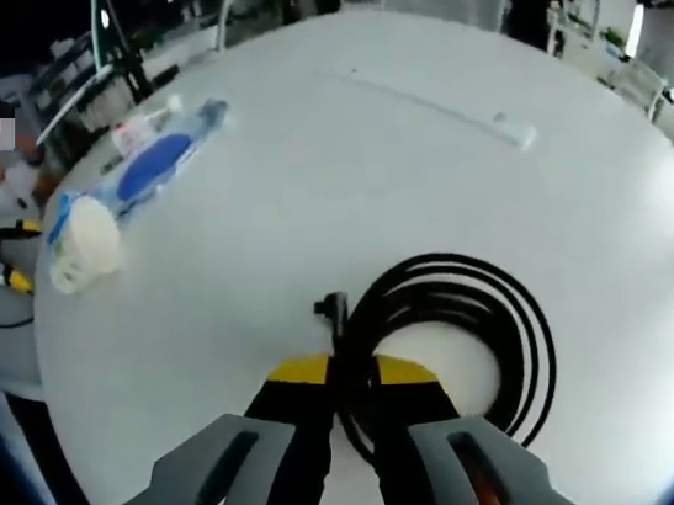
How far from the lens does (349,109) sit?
0.789 ft

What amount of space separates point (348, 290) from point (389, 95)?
226 millimetres

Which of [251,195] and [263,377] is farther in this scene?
[251,195]

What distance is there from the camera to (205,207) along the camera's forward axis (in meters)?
0.197

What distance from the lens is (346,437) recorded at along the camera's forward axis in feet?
0.344

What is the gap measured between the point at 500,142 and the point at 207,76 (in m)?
0.535

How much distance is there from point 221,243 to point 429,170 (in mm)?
164

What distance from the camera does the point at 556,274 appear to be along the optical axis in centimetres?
12.9

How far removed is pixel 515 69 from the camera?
0.288 meters

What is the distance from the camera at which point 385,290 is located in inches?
5.27

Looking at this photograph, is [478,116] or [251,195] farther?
[478,116]

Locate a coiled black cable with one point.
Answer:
[518,320]

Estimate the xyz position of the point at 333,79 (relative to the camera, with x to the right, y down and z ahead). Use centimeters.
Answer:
(-0.7, -22.4, 28.6)

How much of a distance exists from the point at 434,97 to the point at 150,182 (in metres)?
0.325

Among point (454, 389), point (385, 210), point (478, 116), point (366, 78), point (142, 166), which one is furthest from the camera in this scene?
point (366, 78)

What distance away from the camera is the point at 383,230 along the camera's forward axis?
163mm

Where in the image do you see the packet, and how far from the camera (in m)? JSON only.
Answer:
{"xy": [153, 166], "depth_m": 0.231}

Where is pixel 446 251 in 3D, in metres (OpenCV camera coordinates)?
(0.067, 0.000, 0.150)

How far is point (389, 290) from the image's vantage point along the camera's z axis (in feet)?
0.442

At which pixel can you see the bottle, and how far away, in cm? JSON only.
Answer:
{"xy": [141, 129], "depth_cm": 25.7}

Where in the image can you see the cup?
[84,243]

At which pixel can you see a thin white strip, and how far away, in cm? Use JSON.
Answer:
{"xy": [430, 105], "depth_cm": 23.1}
